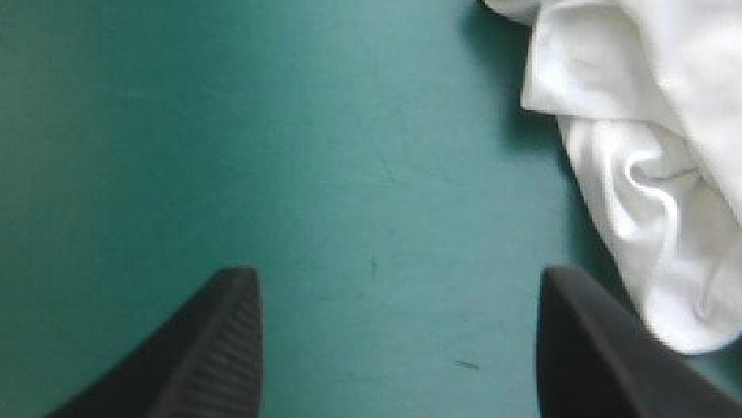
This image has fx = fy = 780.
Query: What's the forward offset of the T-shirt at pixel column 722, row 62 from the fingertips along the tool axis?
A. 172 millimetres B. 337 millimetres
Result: A.
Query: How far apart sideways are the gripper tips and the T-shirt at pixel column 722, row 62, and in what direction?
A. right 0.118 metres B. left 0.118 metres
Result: A.
